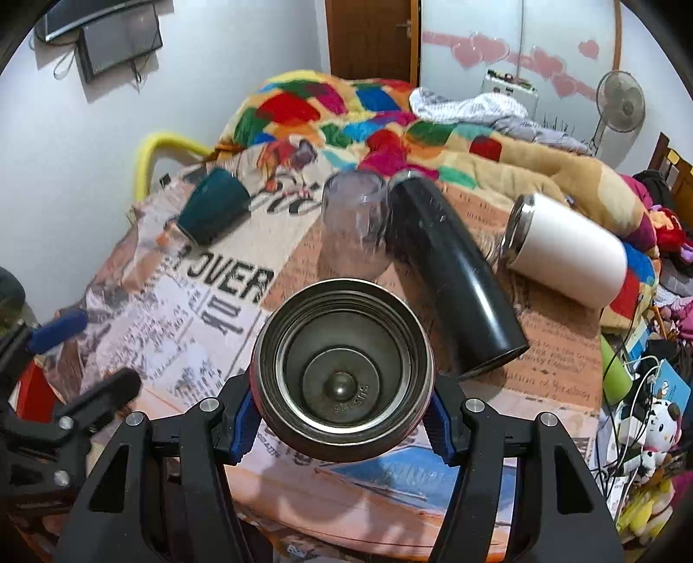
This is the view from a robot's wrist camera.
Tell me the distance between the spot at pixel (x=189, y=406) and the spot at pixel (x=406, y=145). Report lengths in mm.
662
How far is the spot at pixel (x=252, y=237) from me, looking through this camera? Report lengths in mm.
309
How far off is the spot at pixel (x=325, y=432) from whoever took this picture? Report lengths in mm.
73
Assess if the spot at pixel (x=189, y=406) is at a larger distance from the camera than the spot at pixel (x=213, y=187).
no
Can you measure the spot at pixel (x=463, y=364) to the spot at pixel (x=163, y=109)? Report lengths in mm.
1525
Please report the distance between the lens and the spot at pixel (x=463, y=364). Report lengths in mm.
160
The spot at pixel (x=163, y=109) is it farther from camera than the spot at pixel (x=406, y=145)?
yes
